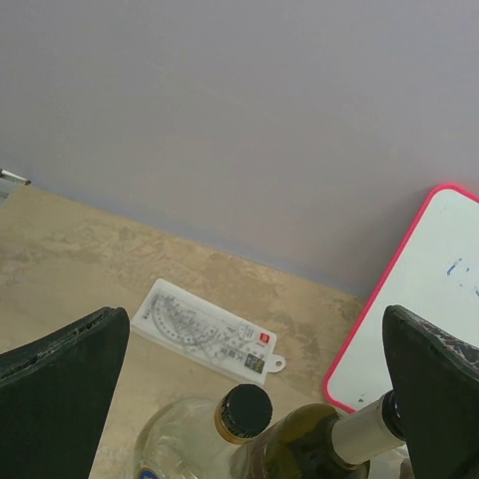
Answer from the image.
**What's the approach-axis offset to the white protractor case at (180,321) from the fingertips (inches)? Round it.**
Roughly 8 in ahead of the tips.

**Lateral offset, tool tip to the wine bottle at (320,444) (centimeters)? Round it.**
Around 4 cm right.

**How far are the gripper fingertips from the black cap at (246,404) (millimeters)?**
112 mm from the fingertips.

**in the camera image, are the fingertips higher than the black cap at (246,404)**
Yes.

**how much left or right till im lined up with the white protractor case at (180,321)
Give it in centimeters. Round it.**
Approximately 11 cm left.

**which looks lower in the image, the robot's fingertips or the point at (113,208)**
The robot's fingertips are lower in the image.

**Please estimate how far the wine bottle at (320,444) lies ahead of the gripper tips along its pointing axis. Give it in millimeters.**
Approximately 13 mm.

